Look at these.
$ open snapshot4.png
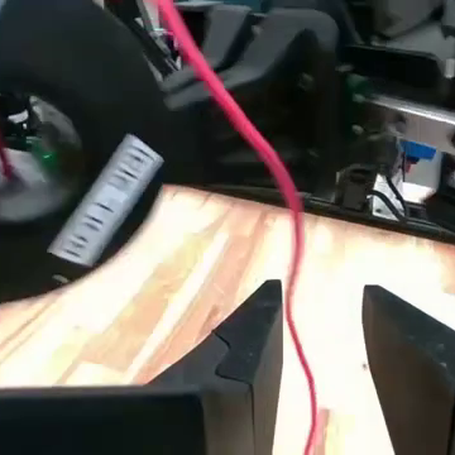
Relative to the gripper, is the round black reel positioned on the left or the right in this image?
left
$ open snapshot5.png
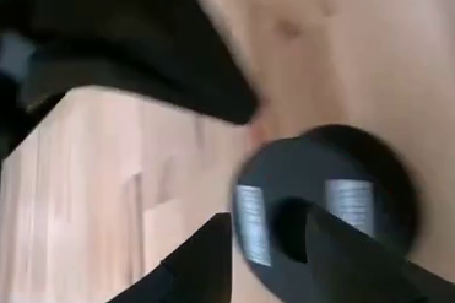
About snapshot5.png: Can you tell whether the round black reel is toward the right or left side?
right
